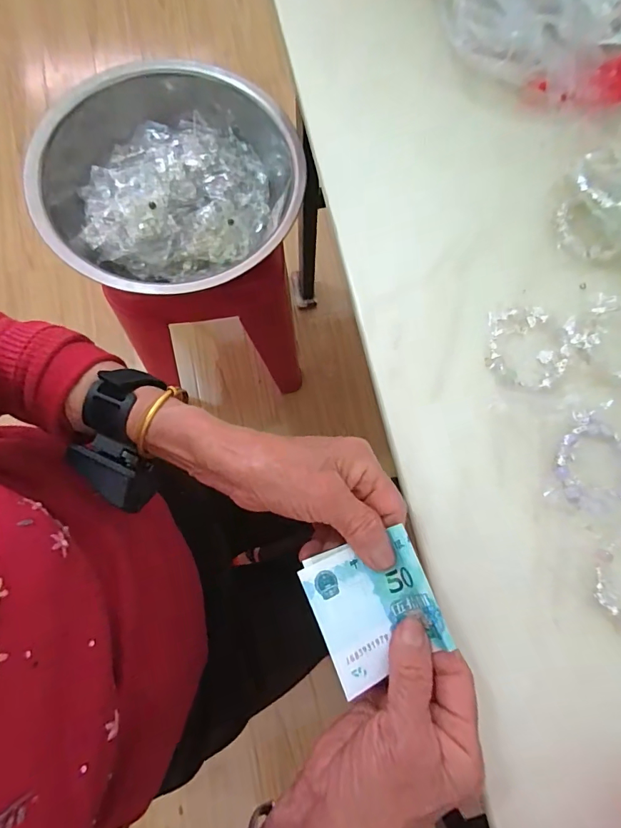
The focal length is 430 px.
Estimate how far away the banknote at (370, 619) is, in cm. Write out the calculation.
Endpoints: (325, 551), (381, 682)
True span ≈ 8.1 cm
Span in the image = √((381 − 325)² + (682 − 551)²) = 142 px
Depth = focal length × true span ÷ span in the image = 430 × 8.1 ÷ 142 = 24.5 cm
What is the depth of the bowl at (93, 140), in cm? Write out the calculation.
Endpoints: (23, 177), (306, 177)
True span ≈ 40.9 cm
Span in the image = 306 − 23 = 283 px
Depth = focal length × true span ÷ span in the image = 430 × 40.9 ÷ 283 = 62.1 cm
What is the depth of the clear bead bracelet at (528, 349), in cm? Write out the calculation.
Endpoints: (485, 353), (571, 353)
True span ≈ 6.5 cm
Span in the image = 571 − 485 = 86 px
Depth = focal length × true span ÷ span in the image = 430 × 6.5 ÷ 86 = 32.5 cm
